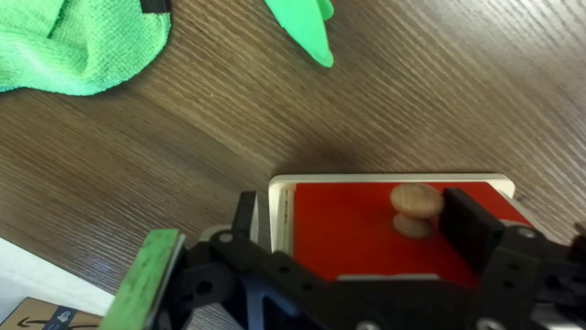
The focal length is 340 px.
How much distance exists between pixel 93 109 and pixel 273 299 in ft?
0.588

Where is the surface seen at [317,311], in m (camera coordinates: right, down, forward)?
(0.005, 0.032, 0.074)

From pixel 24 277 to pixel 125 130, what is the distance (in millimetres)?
1232

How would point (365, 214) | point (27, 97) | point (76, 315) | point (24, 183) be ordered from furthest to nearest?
point (76, 315) > point (24, 183) > point (27, 97) > point (365, 214)

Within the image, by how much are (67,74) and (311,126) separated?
13.3cm

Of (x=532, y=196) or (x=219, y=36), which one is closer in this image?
(x=219, y=36)

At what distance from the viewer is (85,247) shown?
0.248 metres

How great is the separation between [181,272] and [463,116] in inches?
6.82

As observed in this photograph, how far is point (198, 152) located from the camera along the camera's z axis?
0.700ft

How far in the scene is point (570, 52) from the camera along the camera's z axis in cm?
17.8

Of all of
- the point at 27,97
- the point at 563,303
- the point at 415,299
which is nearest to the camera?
the point at 415,299

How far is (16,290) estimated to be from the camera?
112.1cm

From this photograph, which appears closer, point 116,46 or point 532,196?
point 116,46

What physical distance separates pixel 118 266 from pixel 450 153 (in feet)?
0.815

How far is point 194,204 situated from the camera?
0.755ft

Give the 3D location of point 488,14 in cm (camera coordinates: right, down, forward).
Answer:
(10.0, -7.8, 17.3)

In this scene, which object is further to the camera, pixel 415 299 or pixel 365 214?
pixel 365 214

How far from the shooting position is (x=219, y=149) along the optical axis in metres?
0.212

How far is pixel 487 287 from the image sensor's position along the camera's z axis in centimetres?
8.3

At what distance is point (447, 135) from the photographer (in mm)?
202

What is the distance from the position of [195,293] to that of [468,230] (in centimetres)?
10.7

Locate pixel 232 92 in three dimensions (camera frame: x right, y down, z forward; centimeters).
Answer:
(-3.6, -4.3, 19.7)

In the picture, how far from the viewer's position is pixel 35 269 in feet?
3.513
